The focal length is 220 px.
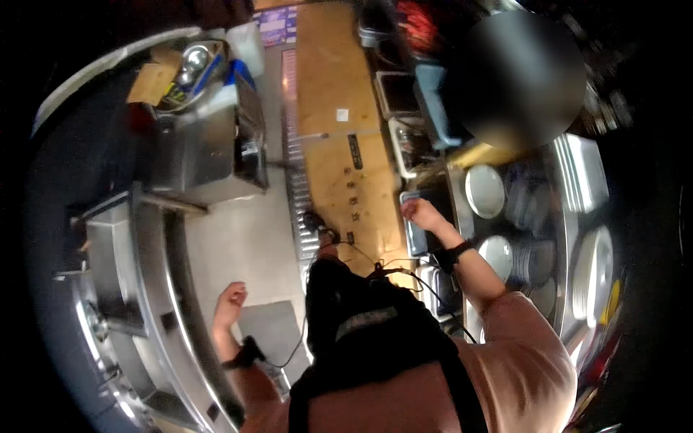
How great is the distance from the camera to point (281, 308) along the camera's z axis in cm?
130.6

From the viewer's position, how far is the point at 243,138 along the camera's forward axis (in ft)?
3.963

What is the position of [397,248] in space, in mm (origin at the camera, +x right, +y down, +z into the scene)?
(233, 200, 1349)

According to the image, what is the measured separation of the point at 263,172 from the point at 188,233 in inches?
26.63

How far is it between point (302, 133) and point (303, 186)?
0.391 metres

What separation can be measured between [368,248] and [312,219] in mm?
398

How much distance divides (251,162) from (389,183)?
0.901 meters

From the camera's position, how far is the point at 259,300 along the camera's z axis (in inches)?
49.48

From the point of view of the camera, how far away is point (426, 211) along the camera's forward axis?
1.632ft

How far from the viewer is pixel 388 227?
1365 mm

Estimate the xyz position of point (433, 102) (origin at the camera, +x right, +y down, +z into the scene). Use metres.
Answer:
(0.289, -0.446, 0.753)

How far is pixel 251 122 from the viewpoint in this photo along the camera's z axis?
1.231m

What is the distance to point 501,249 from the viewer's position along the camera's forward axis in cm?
73.5

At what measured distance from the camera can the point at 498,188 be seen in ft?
2.774

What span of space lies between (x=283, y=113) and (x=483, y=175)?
154.9 centimetres

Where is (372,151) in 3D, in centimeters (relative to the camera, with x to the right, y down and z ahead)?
(8.6, -44.2, 147.2)

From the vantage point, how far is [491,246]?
0.731 meters
